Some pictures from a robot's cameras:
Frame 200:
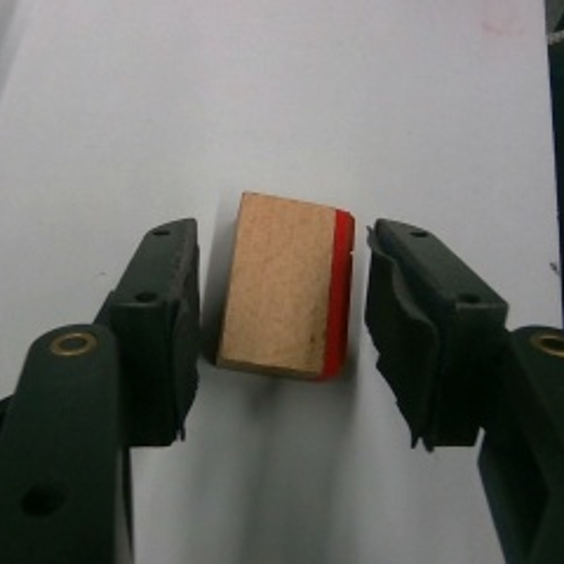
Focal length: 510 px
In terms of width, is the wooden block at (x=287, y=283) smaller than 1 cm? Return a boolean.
false

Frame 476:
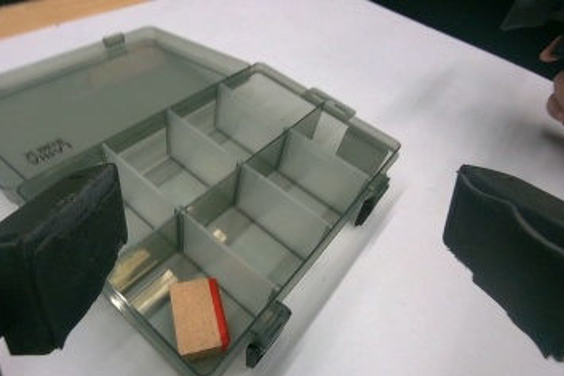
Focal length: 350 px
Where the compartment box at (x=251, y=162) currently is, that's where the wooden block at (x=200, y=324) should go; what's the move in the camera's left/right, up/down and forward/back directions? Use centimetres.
right: 2.3 cm, up: 8.1 cm, forward: 4.7 cm

